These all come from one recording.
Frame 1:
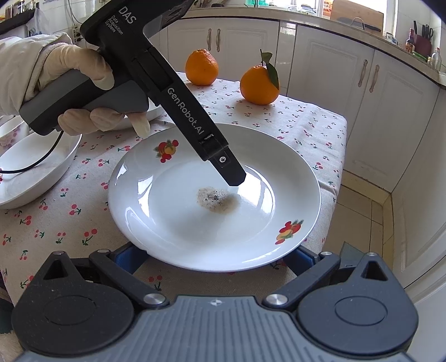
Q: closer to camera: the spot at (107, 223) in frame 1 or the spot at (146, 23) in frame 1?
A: The spot at (146, 23) in frame 1, by the look of it.
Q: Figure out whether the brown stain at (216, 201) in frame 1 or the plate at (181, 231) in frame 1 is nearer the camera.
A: The plate is closest.
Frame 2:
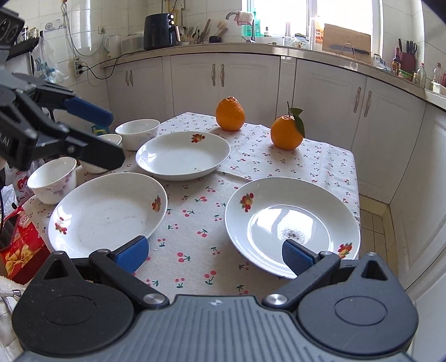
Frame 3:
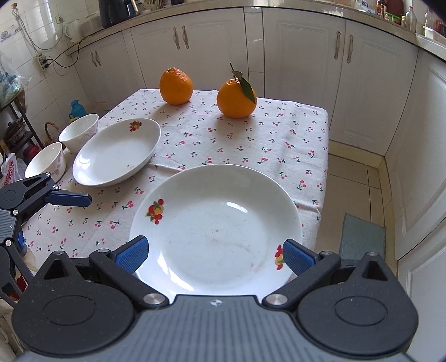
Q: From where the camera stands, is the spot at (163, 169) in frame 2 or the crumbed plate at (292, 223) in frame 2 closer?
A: Pretty sure it's the crumbed plate at (292, 223) in frame 2.
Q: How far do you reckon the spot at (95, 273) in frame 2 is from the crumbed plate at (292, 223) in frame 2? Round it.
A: roughly 0.26 meters
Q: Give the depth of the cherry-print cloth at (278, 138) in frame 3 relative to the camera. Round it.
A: The depth is 0.35 meters.
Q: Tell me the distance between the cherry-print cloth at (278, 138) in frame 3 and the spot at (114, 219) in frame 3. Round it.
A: Approximately 0.30 meters.
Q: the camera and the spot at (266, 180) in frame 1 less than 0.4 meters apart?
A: Yes.
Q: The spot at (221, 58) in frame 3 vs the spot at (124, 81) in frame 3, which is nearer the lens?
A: The spot at (221, 58) in frame 3, it seems.
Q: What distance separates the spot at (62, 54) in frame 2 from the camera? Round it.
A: 1.09 meters, roughly.
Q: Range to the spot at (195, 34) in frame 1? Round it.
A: It's roughly 0.99 meters from the lens.
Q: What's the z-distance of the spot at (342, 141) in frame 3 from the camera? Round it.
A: It's 0.99 meters away.
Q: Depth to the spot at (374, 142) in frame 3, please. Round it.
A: Around 0.88 meters.
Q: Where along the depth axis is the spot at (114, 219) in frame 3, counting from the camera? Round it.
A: I'd estimate 0.27 meters.
